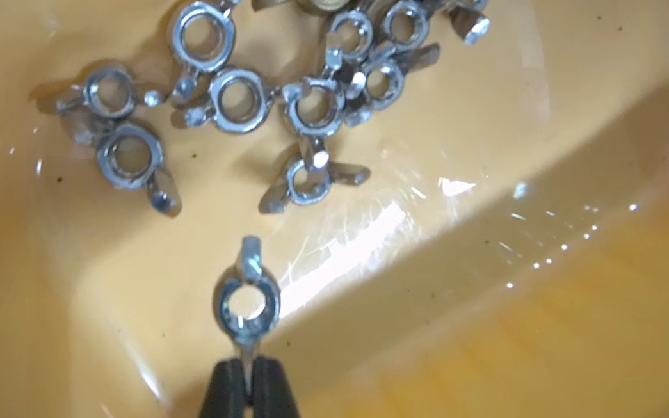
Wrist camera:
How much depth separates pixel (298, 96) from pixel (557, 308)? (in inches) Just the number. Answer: 2
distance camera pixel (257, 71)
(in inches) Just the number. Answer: 5
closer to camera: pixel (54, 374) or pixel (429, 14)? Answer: pixel (54, 374)
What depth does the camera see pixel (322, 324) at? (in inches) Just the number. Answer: 6
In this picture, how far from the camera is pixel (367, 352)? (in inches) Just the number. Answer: 7
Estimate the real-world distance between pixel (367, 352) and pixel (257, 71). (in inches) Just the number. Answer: 4
